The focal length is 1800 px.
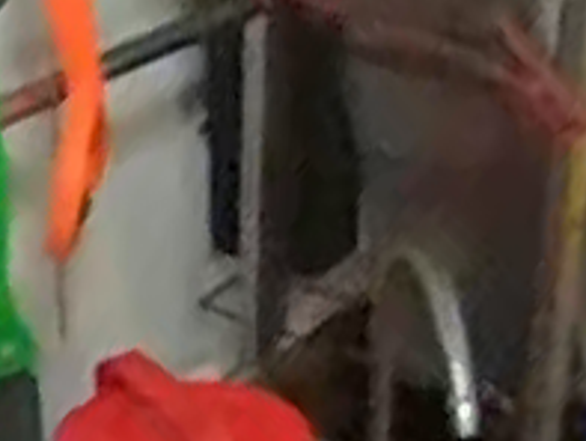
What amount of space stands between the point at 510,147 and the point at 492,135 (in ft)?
0.04

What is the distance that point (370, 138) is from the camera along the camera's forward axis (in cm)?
84.2

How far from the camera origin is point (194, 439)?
0.65 m

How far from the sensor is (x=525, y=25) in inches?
28.27

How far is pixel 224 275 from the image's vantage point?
838 mm

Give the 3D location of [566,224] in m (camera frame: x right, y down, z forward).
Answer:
(0.112, 0.002, 0.739)

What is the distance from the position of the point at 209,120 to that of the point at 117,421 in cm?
21.4

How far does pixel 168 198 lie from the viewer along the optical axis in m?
0.82

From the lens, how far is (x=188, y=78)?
813mm

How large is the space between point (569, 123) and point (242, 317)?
0.664 feet

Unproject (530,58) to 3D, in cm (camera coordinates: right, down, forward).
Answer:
(9.0, -6.1, 68.9)

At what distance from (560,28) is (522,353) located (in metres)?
0.15

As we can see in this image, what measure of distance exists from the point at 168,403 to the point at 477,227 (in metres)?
0.19

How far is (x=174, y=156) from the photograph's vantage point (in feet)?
2.68

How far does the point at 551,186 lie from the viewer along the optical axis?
721 mm

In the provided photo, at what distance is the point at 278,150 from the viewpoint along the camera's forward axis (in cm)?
84.6

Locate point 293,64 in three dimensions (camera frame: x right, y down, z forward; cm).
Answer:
(0.0, -6.9, 80.4)

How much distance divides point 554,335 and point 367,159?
13.9 cm
